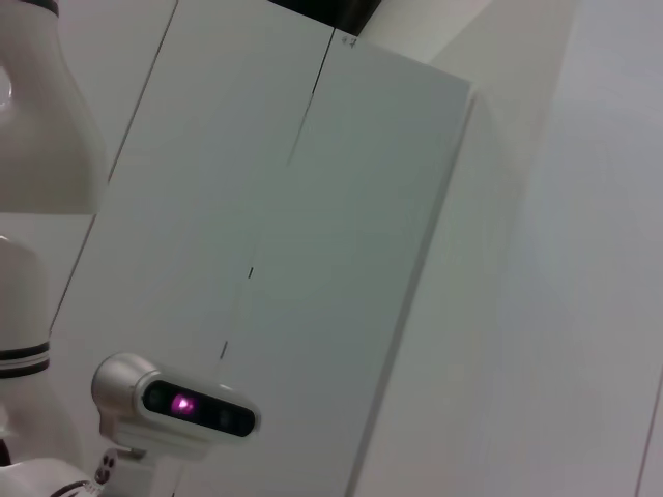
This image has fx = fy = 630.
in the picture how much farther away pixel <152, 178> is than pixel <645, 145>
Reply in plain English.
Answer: 64 centimeters more distance.
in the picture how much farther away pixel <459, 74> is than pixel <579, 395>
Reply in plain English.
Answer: 96 centimeters more distance.
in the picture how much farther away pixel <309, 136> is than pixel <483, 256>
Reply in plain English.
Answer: 31 centimeters more distance.
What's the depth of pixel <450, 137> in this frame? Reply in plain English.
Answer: 158 centimeters or so.
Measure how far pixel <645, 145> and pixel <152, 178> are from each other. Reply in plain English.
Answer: It's about 106 centimeters.
